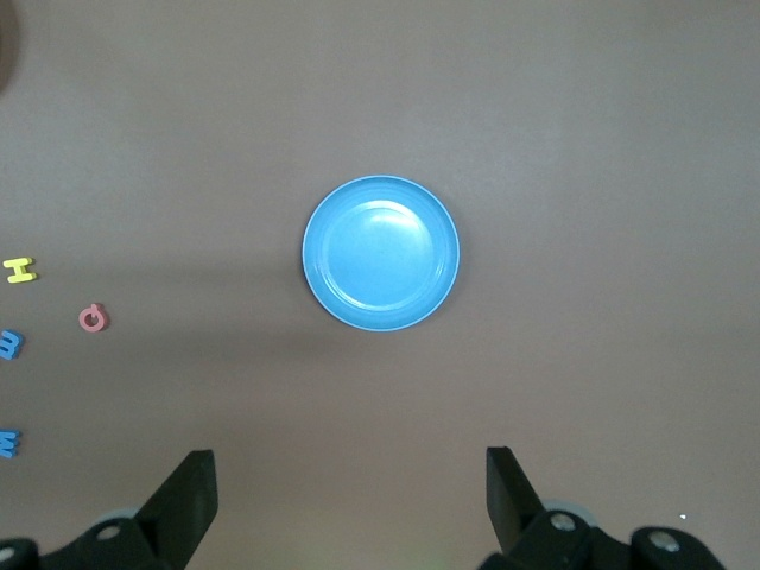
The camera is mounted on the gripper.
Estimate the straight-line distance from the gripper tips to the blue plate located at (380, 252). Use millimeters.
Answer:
446
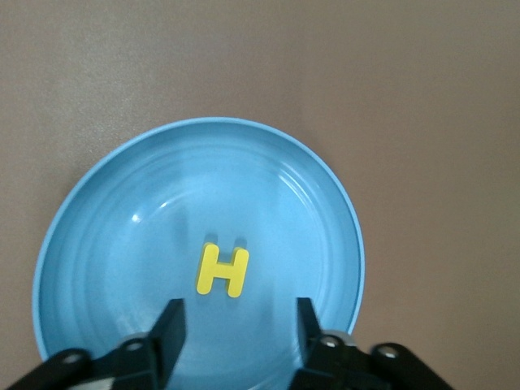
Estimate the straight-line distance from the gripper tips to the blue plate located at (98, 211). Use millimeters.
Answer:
95
